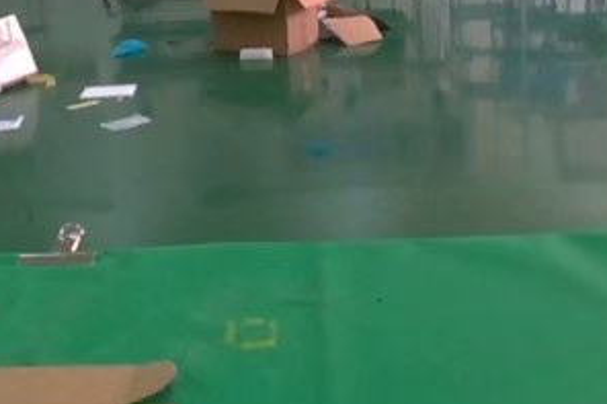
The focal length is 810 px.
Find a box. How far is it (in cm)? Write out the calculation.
Pixel: (253, 15)
Edges: (213, 20), (319, 15)
Apparent span = sqrt((319 - 213)^2 + (20 - 15)^2) = 106 px
Physical span ≈ 58.4 cm
Depth = focal length * physical span / apparent span = 810 * 58.4 / 106 = 446.3 cm
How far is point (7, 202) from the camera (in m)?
2.88
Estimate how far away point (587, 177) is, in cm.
301.0
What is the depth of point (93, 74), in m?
4.37
